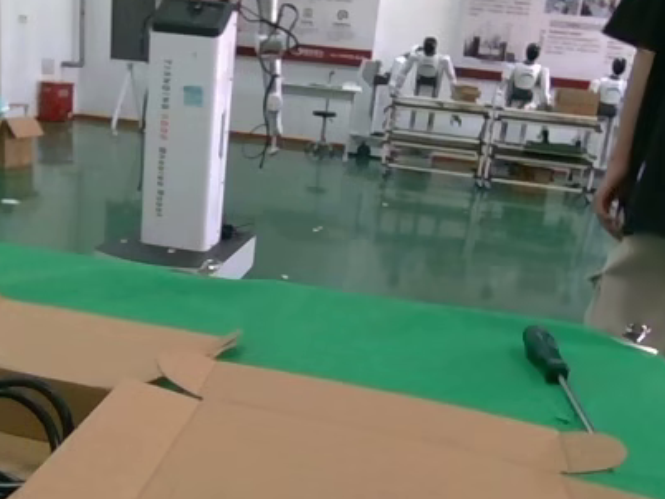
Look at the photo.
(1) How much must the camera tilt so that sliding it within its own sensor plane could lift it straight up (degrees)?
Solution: around 15 degrees
